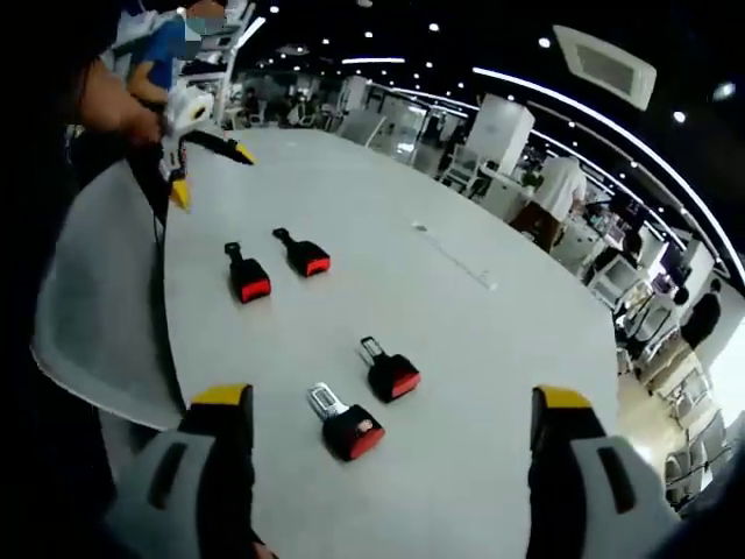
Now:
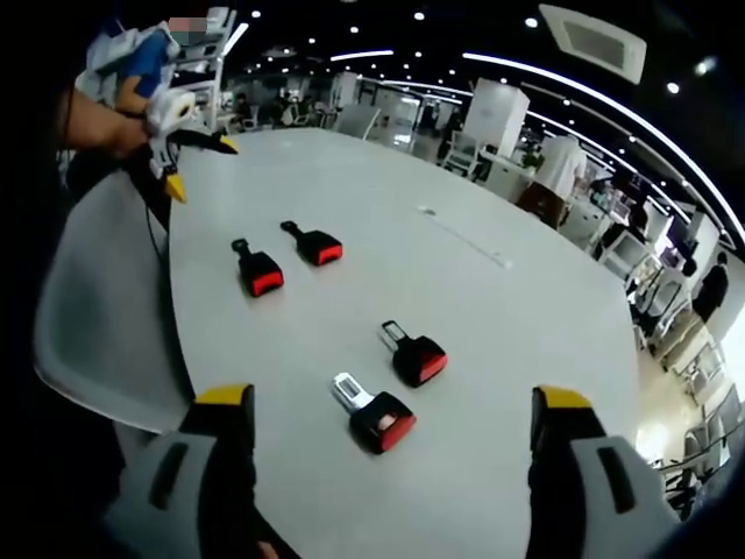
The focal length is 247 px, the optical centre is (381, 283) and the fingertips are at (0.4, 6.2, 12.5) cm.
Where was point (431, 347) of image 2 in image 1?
[405, 365]
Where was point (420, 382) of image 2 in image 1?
[392, 398]
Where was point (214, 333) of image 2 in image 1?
[203, 335]
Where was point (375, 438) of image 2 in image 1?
[346, 446]
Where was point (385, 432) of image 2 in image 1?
[356, 442]
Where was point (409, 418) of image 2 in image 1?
[377, 431]
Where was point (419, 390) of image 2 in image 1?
[391, 405]
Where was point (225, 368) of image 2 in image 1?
[213, 369]
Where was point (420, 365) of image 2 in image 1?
[393, 382]
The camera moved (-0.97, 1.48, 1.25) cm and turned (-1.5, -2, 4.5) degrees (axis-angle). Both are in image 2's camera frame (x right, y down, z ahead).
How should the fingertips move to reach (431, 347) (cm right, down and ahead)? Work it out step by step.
Match in image 1: (405, 365)
Lens distortion: too large to triangulate
Estimated depth ≈ 25.9 cm
Right of the camera ≈ 5.4 cm
Down from the camera ≈ 7.1 cm
From the fingertips = (right, down, depth) − fingertips = (5.4, 7.1, 25.9) − (0.4, 6.2, 12.5) = (5.0, 0.9, 13.4) cm
If I closed now, would that point be between the fingertips? no
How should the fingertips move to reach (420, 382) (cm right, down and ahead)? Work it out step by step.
Match in image 1: (392, 398)
Lens distortion: too large to triangulate
Estimated depth ≈ 24.0 cm
Right of the camera ≈ 4.1 cm
Down from the camera ≈ 10.4 cm
From the fingertips = (right, down, depth) − fingertips = (4.1, 10.4, 24.0) − (0.4, 6.2, 12.5) = (3.7, 4.2, 11.5) cm
If I closed now, would that point be between the fingertips? no
